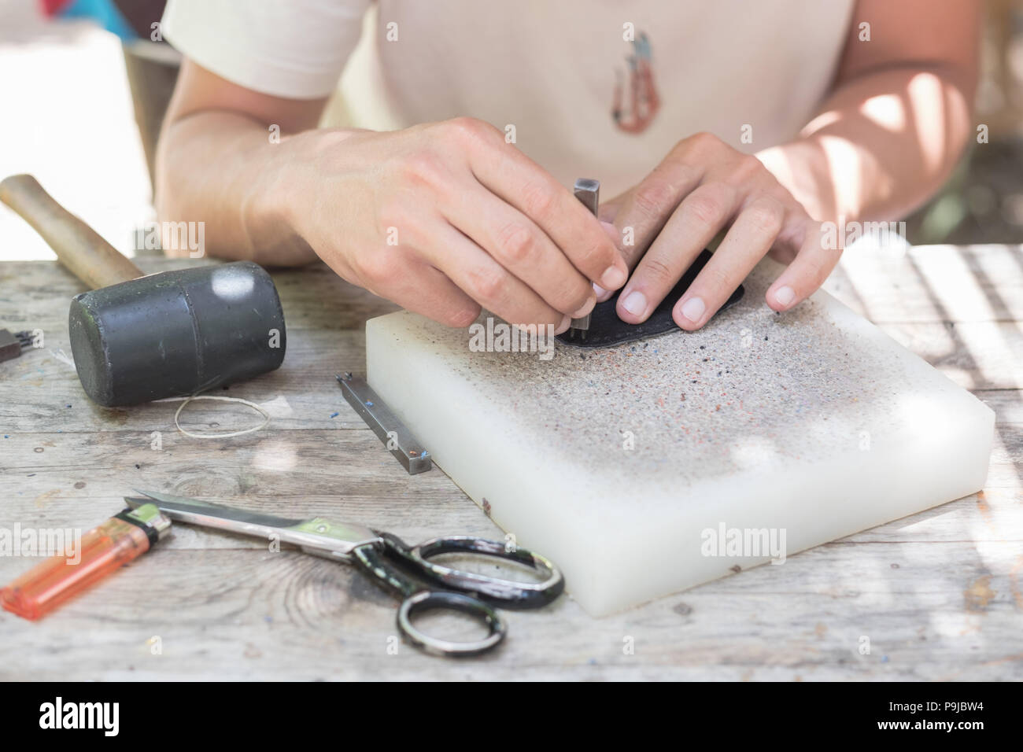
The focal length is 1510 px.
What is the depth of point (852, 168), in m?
0.961
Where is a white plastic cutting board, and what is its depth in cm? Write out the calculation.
Pixel: (688, 440)
Endpoints: (408, 425), (991, 440)
Apparent size = sqrt((991 - 408)^2 + (440 - 425)^2) = 583 px
Actual size ≈ 26.4 cm
Depth = focal length * actual size / apparent size = 1510 * 26.4 / 583 = 68.4 cm
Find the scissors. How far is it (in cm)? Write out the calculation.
Pixel: (392, 565)
Endpoints: (125, 499), (548, 602)
Apparent size = sqrt((548 - 125)^2 + (602 - 499)^2) = 435 px
Actual size ≈ 18.3 cm
Depth = focal length * actual size / apparent size = 1510 * 18.3 / 435 = 63.5 cm
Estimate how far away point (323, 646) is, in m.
0.603
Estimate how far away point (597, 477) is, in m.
0.644
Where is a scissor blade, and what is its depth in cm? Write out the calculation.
Pixel: (262, 524)
Endpoints: (125, 497), (377, 540)
Apparent size = sqrt((377 - 125)^2 + (540 - 497)^2) = 256 px
Actual size ≈ 11.0 cm
Depth = focal length * actual size / apparent size = 1510 * 11.0 / 256 = 64.9 cm
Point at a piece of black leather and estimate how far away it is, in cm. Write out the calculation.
Pixel: (651, 326)
Endpoints: (563, 343), (740, 285)
Apparent size = sqrt((740 - 563)^2 + (343 - 285)^2) = 186 px
Actual size ≈ 9.4 cm
Depth = focal length * actual size / apparent size = 1510 * 9.4 / 186 = 76.3 cm
